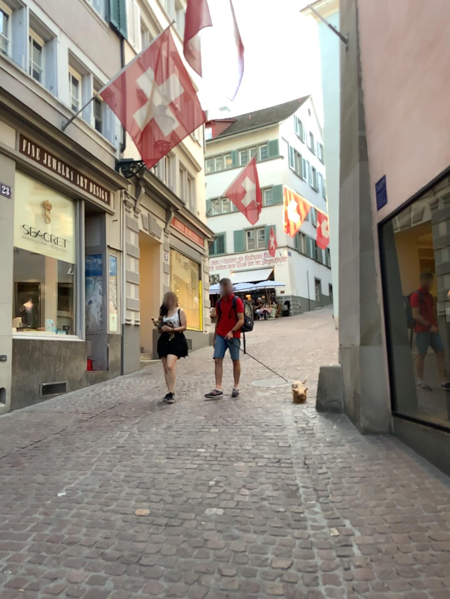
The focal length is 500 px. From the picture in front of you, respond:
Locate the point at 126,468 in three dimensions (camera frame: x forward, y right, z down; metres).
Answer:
(3.80, -0.75, 1.34)

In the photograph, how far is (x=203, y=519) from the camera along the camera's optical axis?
9.52 feet

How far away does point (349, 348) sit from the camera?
493 cm

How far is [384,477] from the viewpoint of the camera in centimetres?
347

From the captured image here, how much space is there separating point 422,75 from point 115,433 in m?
4.05

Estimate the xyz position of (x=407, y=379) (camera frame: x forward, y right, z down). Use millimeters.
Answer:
(4629, 1715, 804)

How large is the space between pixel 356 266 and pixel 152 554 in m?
3.33

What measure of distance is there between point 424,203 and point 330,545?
2.75 m

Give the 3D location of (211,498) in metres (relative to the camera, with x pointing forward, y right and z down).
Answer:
(3.20, -0.08, 1.33)

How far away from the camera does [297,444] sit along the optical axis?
4309 millimetres

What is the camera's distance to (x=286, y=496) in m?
3.22

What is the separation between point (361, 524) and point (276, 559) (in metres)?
0.61

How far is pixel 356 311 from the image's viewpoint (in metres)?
4.83

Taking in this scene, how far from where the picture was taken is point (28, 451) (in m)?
4.30

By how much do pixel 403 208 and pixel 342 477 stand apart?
2243 millimetres

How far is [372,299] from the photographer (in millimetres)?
4793

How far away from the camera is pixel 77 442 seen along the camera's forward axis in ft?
14.8

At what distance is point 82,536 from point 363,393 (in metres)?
3.00

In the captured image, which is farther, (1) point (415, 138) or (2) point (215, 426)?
(2) point (215, 426)
